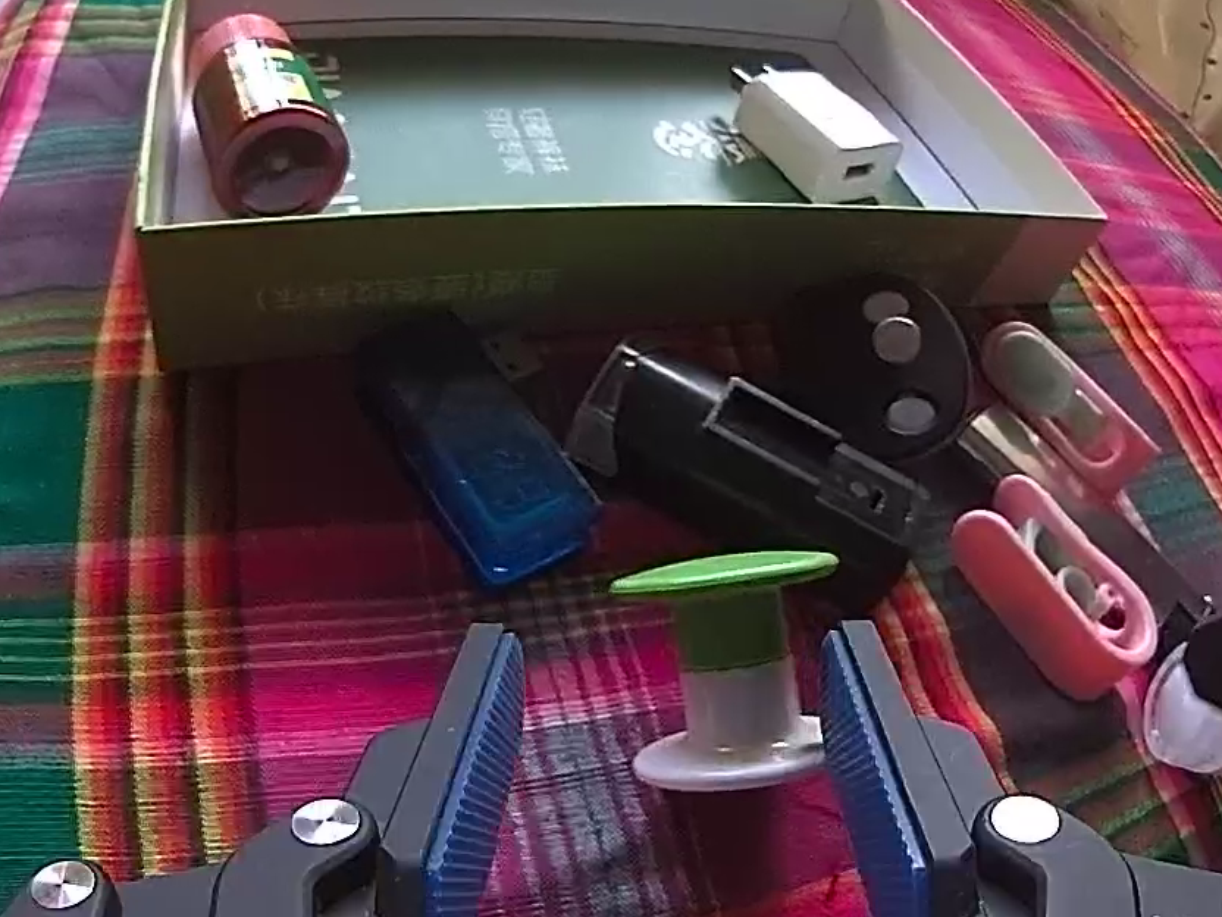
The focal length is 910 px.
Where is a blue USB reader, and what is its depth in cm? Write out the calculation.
Location: (485, 468)
Edge pixels: (414, 484), (531, 411)
Apparent size = sqrt((531 - 414)**2 + (484 - 411)**2) = 138 px
Physical size ~ 2.4 cm
Distance from the camera = focal length * physical size / apparent size = 910 * 2.4 / 138 = 15.8 cm
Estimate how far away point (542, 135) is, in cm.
23.9
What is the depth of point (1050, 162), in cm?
24.7
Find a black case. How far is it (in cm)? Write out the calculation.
Location: (757, 453)
Edge pixels: (591, 390), (911, 557)
Apparent size = sqrt((911 - 591)**2 + (557 - 390)**2) = 361 px
Physical size ~ 6.5 cm
Distance from the camera = focal length * physical size / apparent size = 910 * 6.5 / 361 = 16.4 cm
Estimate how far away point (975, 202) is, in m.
0.28
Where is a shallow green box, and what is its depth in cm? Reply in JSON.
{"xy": [522, 277], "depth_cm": 17.3}
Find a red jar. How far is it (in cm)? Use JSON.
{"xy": [260, 118], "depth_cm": 16.6}
